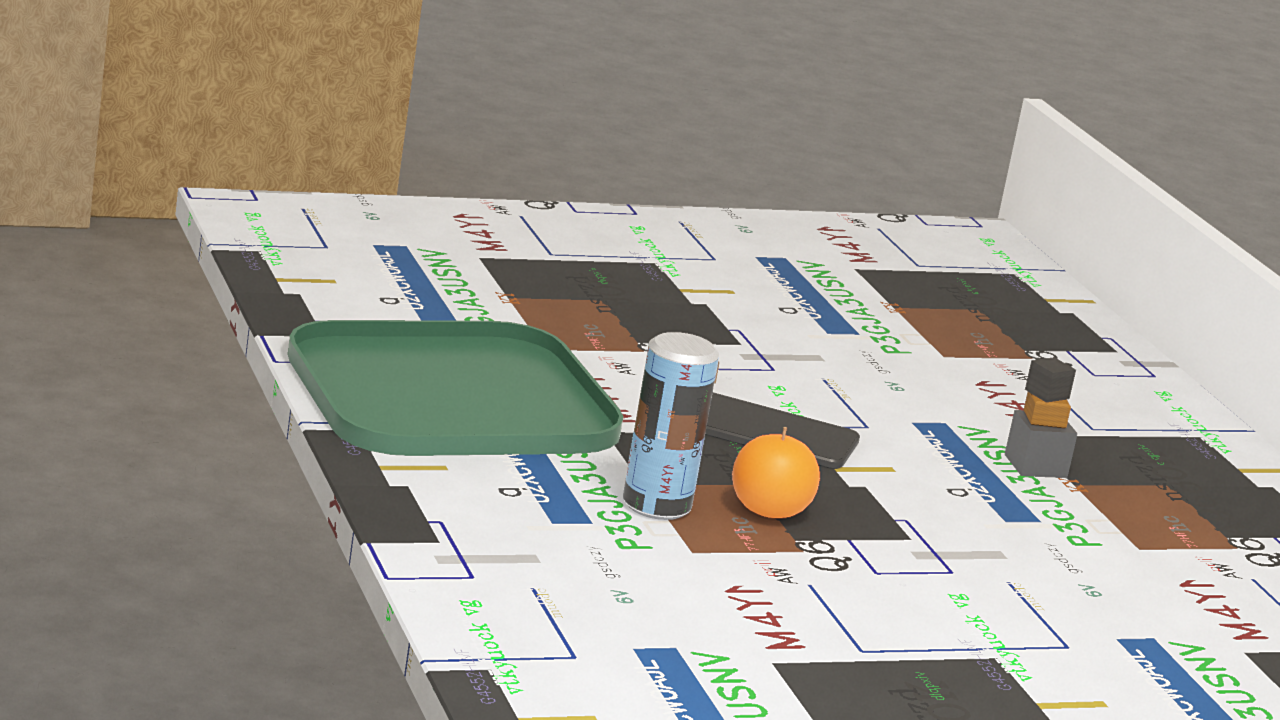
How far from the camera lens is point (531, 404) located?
2.33 meters

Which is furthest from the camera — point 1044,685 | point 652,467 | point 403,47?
point 403,47

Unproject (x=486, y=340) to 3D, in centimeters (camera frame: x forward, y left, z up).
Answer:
(243.9, 13.0, 1.6)

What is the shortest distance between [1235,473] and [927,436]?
266 mm

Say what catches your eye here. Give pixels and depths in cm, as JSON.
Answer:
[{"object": "block", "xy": [1047, 412], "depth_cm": 234.9}]

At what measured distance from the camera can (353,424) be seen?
7.231 feet

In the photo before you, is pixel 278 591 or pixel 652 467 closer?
pixel 652 467

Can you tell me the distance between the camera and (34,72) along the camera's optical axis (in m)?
4.41

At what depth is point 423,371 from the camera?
2.36 meters

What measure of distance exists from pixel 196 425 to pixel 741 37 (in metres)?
2.54

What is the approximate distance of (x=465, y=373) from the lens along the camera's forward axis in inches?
93.14

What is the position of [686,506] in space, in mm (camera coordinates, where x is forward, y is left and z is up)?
(2174, -35, -110)

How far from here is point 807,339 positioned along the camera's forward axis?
101.12 inches

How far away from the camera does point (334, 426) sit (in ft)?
7.30

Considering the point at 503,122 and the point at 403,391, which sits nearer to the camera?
the point at 403,391

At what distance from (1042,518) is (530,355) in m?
0.45

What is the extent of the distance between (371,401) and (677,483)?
0.910 feet

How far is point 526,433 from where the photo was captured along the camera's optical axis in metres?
2.27
